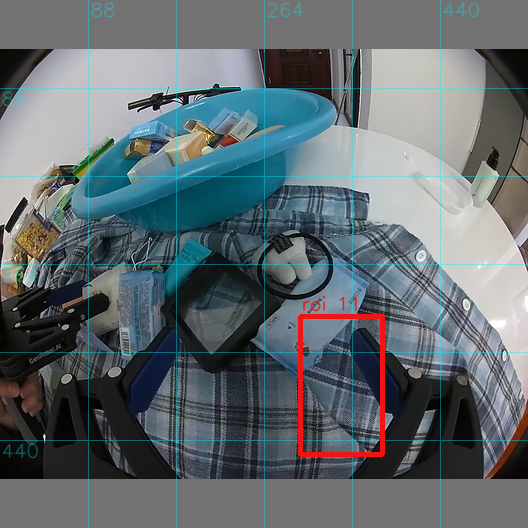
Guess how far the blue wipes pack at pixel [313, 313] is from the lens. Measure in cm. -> Depth: 12.8 centimeters.
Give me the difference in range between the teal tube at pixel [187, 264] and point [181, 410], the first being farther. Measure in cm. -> 5.5 centimeters farther.
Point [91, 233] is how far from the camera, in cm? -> Estimated at 21.8 centimeters.
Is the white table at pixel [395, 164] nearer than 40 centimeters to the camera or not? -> yes
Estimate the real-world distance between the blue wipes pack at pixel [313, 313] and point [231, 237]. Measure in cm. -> Best guess: 10.5 centimeters.
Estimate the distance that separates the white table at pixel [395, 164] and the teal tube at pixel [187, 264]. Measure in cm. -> approx 33.3 centimeters
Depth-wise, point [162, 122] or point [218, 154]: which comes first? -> Point [218, 154] is in front.
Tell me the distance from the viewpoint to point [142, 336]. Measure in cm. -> 13.2 centimeters or so.
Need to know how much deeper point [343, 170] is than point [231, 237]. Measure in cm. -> 5.1 centimeters.
